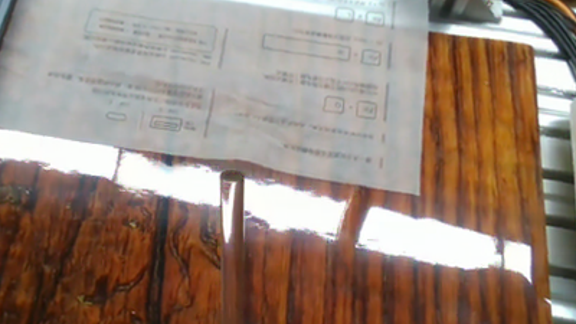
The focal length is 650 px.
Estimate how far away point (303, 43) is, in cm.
54.5
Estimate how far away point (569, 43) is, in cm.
55.1
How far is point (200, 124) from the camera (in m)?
0.505
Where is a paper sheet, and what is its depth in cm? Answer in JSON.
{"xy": [219, 52], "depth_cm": 53.8}
